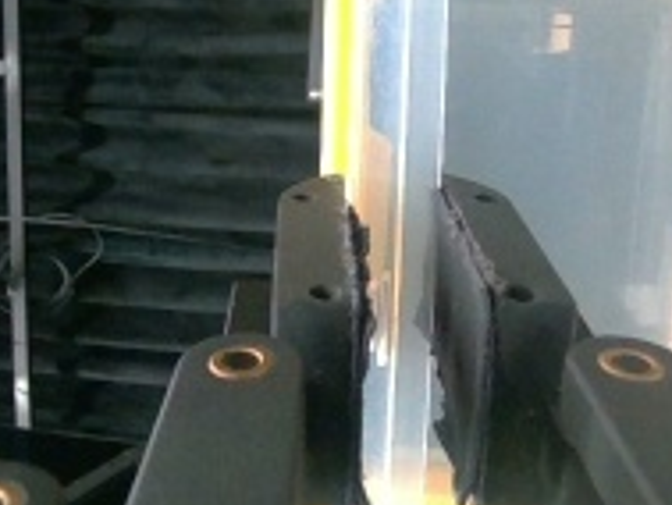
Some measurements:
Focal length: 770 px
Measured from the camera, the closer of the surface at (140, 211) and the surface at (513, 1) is the surface at (513, 1).
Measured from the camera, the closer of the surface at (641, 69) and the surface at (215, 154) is the surface at (641, 69).
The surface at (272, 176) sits 206 cm from the camera.
